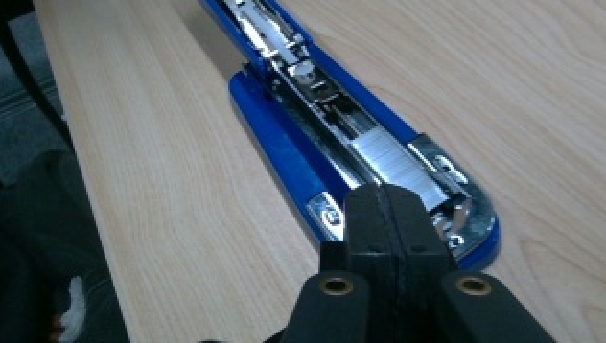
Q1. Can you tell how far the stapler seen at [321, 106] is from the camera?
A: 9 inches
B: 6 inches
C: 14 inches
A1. B: 6 inches

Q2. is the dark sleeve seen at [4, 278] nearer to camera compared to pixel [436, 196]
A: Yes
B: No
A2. B: No

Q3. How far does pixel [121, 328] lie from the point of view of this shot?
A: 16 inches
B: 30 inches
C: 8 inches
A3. C: 8 inches

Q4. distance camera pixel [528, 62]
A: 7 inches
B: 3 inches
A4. A: 7 inches

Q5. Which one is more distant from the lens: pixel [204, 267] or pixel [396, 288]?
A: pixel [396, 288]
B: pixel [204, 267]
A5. B: pixel [204, 267]

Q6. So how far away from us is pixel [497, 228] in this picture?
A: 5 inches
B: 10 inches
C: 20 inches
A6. A: 5 inches

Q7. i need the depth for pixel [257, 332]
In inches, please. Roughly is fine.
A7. 5 inches

